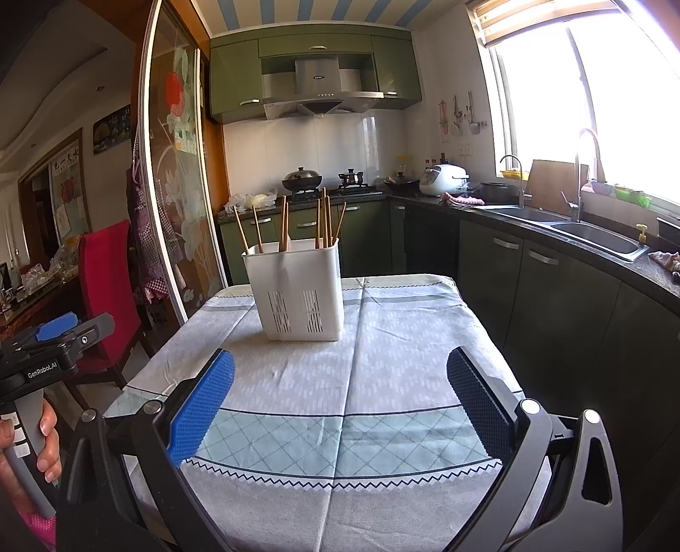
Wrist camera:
Q: Compared with the spot at pixel (333, 226), is the spot at pixel (185, 202) closer to the camera? (yes/no)
A: yes
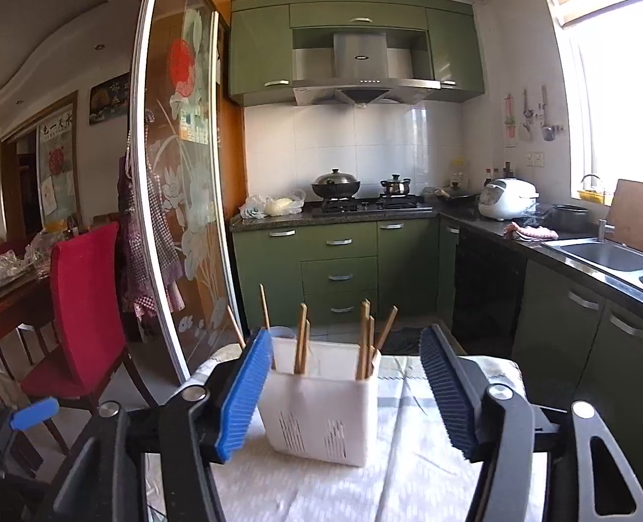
Q: Compared with the spot at pixel (136, 416), is the spot at pixel (283, 174) closer to the camera? (yes/no)
A: no
